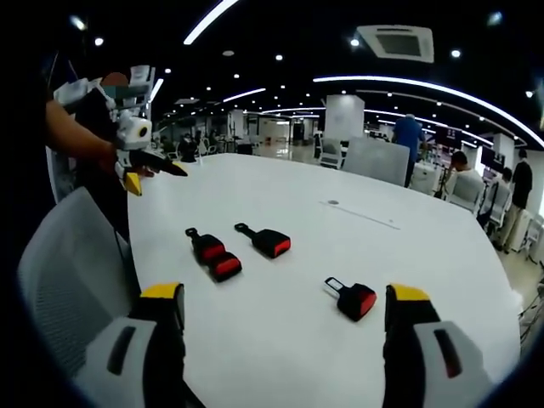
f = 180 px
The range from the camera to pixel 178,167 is 13.0 in.
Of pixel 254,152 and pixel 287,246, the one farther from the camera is pixel 254,152.
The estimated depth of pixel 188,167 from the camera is 46.1 in.
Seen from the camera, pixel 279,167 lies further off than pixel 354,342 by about 38.8 in.
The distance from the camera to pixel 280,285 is 10.9 in.
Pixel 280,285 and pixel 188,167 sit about 46.9 in from each other.
